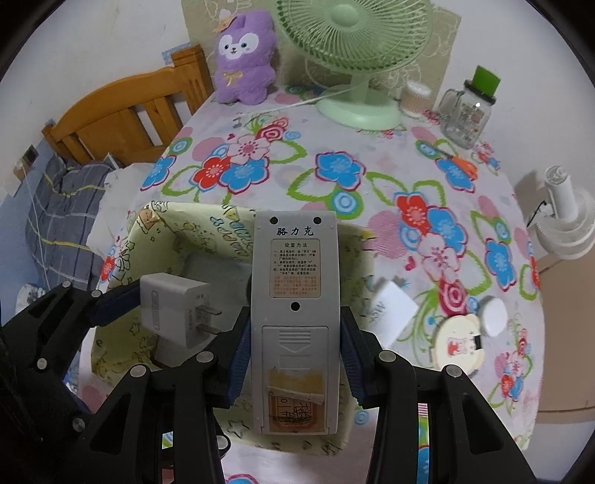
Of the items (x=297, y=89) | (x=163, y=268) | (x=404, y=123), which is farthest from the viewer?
(x=297, y=89)

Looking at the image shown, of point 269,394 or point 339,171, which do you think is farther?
point 339,171

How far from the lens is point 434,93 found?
1.202 feet

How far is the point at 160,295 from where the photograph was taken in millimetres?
119

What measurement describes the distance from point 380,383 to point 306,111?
1.470 ft

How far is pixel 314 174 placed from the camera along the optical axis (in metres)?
0.304

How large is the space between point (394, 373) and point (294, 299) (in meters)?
0.058

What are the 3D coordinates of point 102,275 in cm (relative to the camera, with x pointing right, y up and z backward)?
(-28.4, -3.0, -24.7)

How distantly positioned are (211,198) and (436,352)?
0.338 metres

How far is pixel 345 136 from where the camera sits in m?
0.343

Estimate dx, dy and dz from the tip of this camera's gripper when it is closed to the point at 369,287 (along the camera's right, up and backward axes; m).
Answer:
(0.045, 0.016, -0.009)

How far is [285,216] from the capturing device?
11.7cm

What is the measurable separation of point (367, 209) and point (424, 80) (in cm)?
40.3

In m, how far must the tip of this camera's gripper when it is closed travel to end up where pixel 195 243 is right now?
0.144

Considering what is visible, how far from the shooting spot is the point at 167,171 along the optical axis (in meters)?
0.324

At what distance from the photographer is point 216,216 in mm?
169

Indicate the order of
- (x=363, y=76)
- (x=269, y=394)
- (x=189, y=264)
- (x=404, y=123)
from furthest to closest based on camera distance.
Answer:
(x=404, y=123), (x=363, y=76), (x=189, y=264), (x=269, y=394)

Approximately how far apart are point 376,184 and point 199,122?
1.198 feet

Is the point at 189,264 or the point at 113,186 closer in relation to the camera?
the point at 189,264

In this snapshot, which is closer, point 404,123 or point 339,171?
point 339,171

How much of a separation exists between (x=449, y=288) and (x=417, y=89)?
1.287 feet

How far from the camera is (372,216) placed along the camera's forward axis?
0.273 meters

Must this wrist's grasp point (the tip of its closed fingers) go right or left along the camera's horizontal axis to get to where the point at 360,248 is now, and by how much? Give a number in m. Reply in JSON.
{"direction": "right", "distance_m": 0.044}

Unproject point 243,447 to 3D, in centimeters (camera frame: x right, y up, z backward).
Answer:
(-5.3, -19.5, -16.7)

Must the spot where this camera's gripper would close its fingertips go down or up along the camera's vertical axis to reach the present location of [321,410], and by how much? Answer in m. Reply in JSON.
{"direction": "down", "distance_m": 0.039}

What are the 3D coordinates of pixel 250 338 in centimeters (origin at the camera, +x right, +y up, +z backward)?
(-2.2, -4.0, -10.4)

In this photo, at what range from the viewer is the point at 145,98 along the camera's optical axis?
1.401 feet
